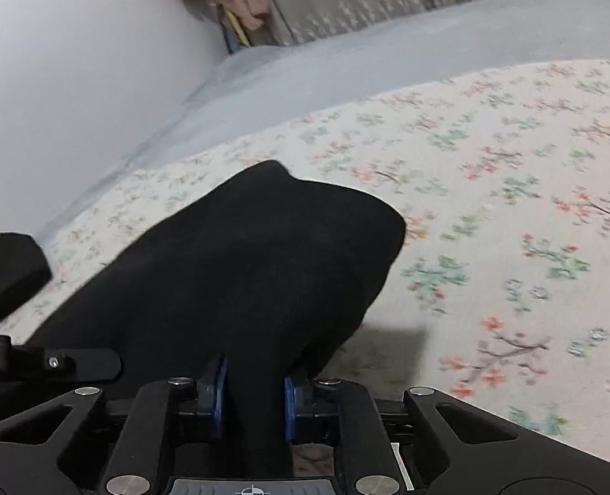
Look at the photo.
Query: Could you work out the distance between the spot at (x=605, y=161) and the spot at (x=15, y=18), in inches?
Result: Approximately 71.8 in
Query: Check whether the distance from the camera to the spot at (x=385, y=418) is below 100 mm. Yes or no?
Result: Yes
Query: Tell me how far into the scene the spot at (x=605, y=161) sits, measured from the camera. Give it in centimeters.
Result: Approximately 25.5 cm
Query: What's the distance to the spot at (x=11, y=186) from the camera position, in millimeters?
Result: Approximately 1211 mm
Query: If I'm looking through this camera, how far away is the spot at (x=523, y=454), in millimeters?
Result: Approximately 62 mm
